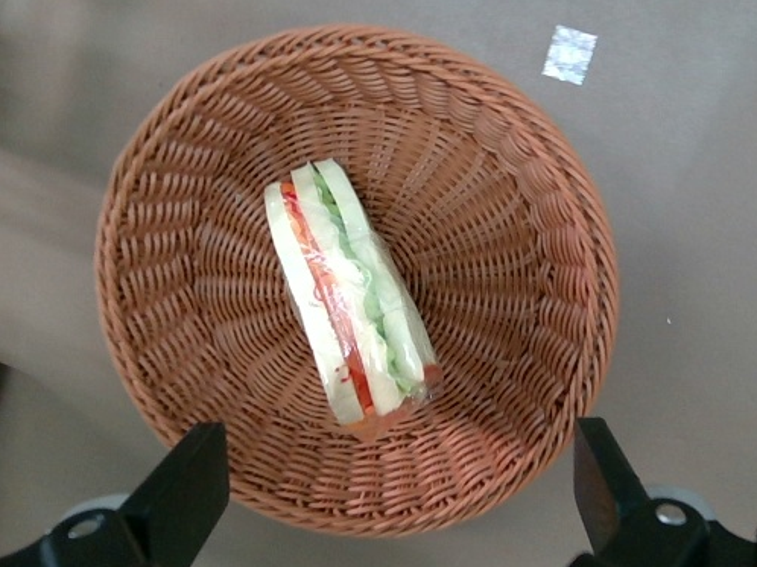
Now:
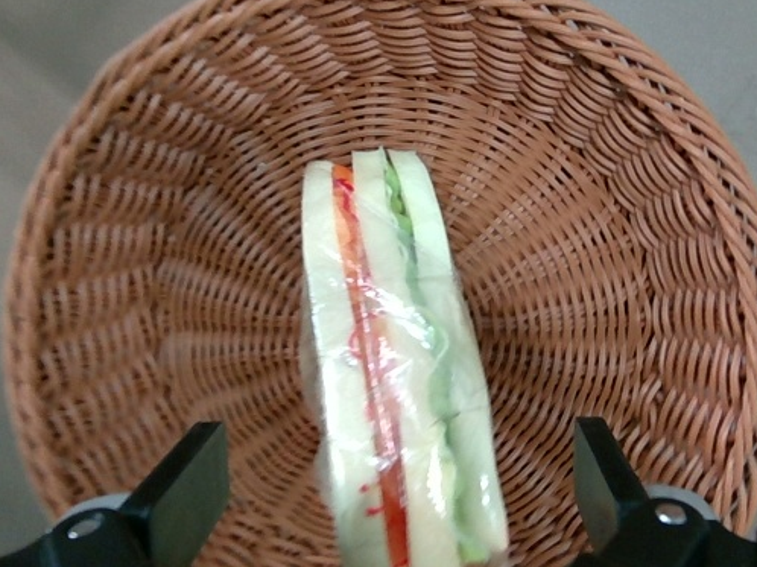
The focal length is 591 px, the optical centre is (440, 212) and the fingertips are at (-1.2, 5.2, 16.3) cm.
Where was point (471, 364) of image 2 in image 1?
[389, 284]
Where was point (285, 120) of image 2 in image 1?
[243, 161]
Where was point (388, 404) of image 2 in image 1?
[342, 320]
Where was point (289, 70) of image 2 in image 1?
[233, 128]
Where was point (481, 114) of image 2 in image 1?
[371, 117]
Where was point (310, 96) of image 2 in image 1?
[254, 139]
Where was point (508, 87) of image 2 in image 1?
[383, 93]
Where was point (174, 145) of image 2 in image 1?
[175, 200]
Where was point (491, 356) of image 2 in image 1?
[430, 277]
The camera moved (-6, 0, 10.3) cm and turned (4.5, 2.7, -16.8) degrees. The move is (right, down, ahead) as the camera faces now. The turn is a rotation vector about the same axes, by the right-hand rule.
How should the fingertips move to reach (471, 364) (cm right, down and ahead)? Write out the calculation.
Match in image 1: (389, 284)
Lens distortion: small
With the camera's turn undone = (389, 284) rotated by (-4.5, -2.7, 16.8) degrees = (335, 309)
Shift in x = 335 - 471 = -136 px
Pixels from centre = 335 - 440 = -105 px
Depth = (focal length · move right - pixels from centre · move ahead) / shift = (591 · (-6) - (-105) · 10.3) / (-136) = (-3546 - (-1081.5)) / (-136) = -2464.5 / (-136) = 18.1 cm
Right of the camera = (x - centre x) · depth / focal length = (471 - 440) · 18.1 / 591 = 0.9 cm
Down from the camera = (y - centre y) · depth / focal length = (364 - 212) · 18.1 / 591 = 4.7 cm
From the fingertips = (right, down, depth) - fingertips = (0.9, 4.7, 18.1) - (-1.2, 5.2, 16.3) = (2.1, -0.5, 1.8) cm
Between the fingers? no
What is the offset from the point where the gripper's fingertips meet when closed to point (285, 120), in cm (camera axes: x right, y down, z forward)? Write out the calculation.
Match in image 1: (243, 161)
Lens distortion: small
With the camera's turn undone = (243, 161) rotated by (-4.5, -2.7, 16.8) degrees = (230, 147)
Shift in x = 230 - 285 = -55 px
Pixels from centre = 230 - 440 = -210 px
Depth = (focal length · move right - pixels from centre · move ahead) / shift = (591 · (-6) - (-210) · 10.3) / (-55) = (-3546 - (-2163)) / (-55) = -1383 / (-55) = 25.1 cm
Right of the camera = (x - centre x) · depth / focal length = (285 - 440) · 25.1 / 591 = -6.6 cm
Down from the camera = (y - centre y) · depth / focal length = (120 - 212) · 25.1 / 591 = -3.9 cm
From the fingertips = (right, down, depth) - fingertips = (-6.6, -3.9, 25.1) - (-1.2, 5.2, 16.3) = (-5.4, -9.1, 8.8) cm
Between the fingers? no
